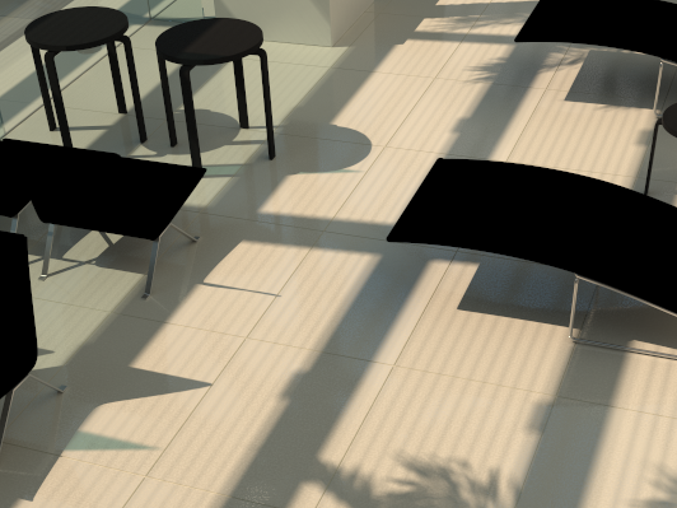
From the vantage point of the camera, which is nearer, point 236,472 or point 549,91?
point 236,472

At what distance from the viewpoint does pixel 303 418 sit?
5.28 m

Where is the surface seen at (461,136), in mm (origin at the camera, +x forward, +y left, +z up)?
(7732, -817, 758)

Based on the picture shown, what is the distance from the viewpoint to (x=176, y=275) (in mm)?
6424

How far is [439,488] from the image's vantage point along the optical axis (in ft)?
15.8

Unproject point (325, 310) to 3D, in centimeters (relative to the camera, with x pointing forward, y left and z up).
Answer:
(606, 7, -31)

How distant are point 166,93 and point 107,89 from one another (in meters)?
1.24

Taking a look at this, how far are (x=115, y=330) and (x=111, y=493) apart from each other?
51.0 inches

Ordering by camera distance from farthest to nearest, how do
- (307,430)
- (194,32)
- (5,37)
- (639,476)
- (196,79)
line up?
(196,79), (5,37), (194,32), (307,430), (639,476)

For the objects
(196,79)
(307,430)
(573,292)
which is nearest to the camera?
(307,430)

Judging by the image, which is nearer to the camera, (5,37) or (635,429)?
(635,429)

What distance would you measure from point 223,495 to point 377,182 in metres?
2.94

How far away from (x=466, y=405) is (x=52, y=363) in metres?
2.16

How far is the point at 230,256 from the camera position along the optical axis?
6.57 metres

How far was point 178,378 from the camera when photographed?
5.59 metres

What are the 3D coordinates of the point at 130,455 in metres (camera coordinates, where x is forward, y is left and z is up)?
(5.10, 0.98, -0.93)

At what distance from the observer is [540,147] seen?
755 cm

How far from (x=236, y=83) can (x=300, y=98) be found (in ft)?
2.22

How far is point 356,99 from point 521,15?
196 cm

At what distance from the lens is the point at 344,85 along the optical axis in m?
8.53

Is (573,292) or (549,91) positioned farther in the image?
(549,91)

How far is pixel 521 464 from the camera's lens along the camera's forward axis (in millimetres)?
4939

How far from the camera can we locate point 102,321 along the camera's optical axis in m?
6.06
